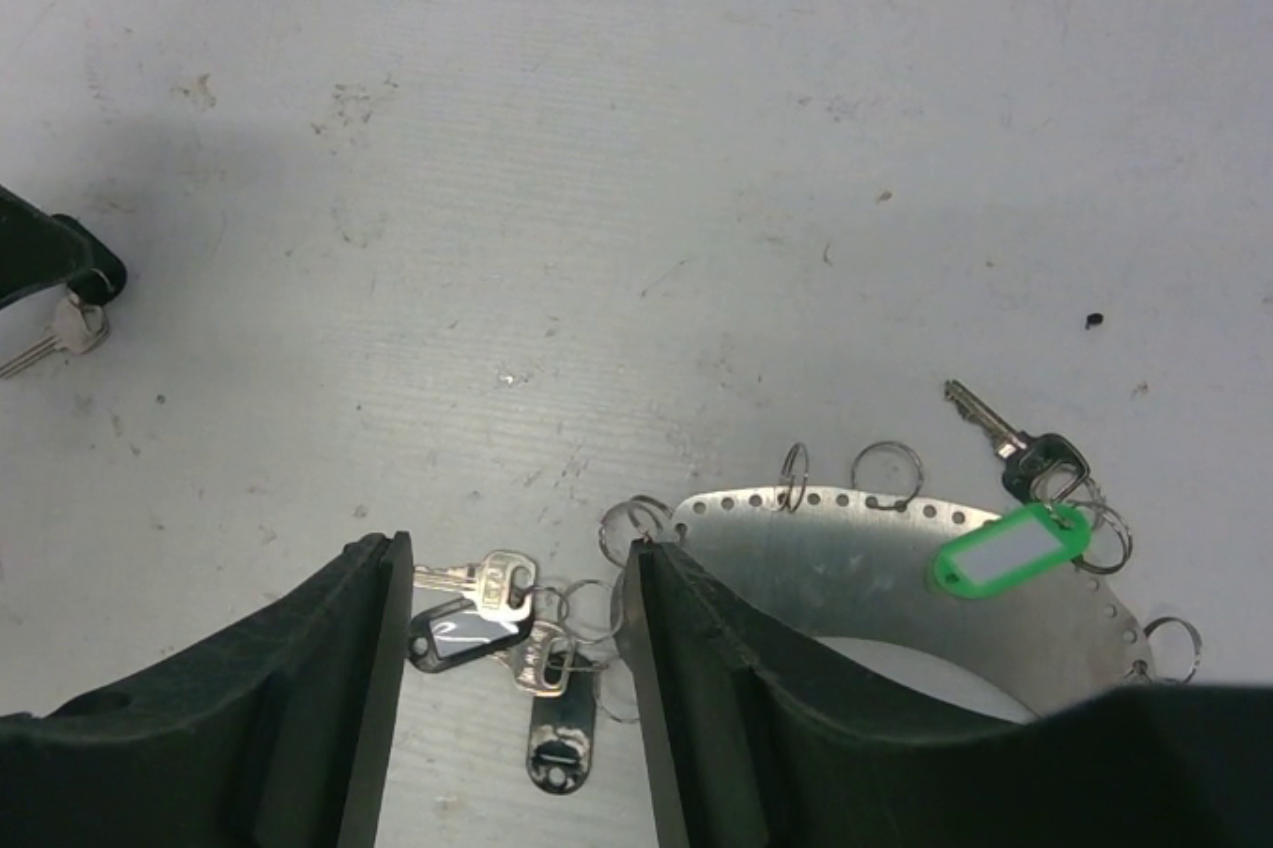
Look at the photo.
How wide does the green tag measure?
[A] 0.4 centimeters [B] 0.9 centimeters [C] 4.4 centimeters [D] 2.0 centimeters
D
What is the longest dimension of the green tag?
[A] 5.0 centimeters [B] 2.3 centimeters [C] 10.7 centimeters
A
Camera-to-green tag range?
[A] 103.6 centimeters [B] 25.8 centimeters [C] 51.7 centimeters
B
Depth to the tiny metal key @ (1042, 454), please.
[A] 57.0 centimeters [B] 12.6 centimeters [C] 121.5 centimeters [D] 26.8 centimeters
D
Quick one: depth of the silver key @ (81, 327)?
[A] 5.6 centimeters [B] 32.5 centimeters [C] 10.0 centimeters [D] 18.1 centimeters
B
